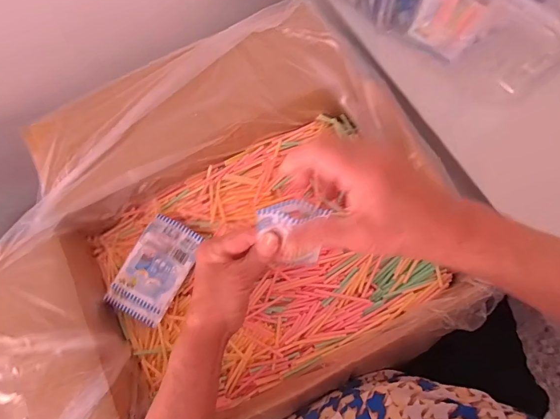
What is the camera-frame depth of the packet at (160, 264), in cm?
43.7
